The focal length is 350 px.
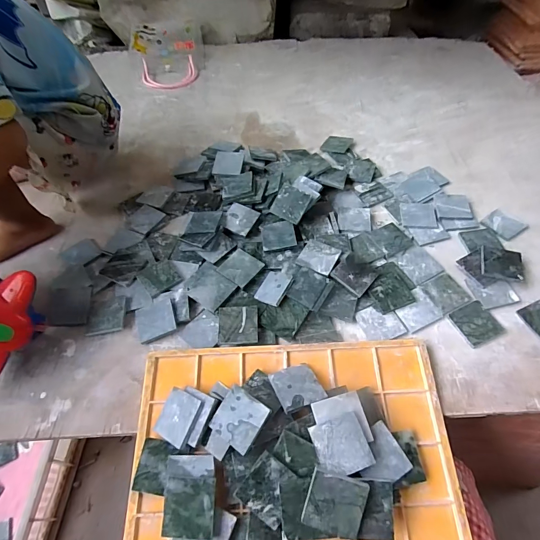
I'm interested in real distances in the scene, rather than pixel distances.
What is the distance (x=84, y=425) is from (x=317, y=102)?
26.93 inches

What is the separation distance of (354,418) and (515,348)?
221 mm

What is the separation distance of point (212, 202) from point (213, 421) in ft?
1.10

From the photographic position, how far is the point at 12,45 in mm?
383

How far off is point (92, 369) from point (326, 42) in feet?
2.92

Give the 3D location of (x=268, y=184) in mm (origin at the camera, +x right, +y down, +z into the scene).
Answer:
(-3, -134, 548)

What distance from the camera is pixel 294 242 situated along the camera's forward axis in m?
0.49

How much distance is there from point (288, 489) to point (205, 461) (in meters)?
0.09

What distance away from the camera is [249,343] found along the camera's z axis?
0.42 meters

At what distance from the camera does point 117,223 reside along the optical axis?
1.783 feet

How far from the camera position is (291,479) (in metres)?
0.33

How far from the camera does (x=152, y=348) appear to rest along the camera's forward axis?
17.19 inches

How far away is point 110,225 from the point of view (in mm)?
541

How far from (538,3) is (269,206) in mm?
750

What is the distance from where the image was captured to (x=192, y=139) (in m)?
0.67

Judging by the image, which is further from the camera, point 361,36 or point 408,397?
point 361,36

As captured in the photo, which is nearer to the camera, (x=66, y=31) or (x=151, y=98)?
(x=151, y=98)

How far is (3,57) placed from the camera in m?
0.38

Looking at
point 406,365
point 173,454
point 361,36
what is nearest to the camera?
point 173,454

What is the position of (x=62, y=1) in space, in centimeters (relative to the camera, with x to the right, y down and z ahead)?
(-47.0, -60.9, 79.7)

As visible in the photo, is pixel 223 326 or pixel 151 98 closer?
pixel 223 326

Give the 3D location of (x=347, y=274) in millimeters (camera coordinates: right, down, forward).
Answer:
(101, 6, 458)

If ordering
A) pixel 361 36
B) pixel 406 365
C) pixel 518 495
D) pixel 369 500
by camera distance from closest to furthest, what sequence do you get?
pixel 369 500
pixel 406 365
pixel 518 495
pixel 361 36
